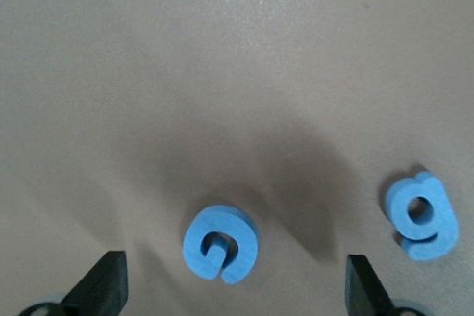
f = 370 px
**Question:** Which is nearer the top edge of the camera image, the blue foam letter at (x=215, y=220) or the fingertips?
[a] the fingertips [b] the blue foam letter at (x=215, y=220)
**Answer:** b

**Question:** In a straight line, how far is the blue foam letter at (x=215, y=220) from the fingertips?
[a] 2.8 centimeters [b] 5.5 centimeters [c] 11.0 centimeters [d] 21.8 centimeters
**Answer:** a

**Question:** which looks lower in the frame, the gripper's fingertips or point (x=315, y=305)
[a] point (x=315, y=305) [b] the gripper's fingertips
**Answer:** a

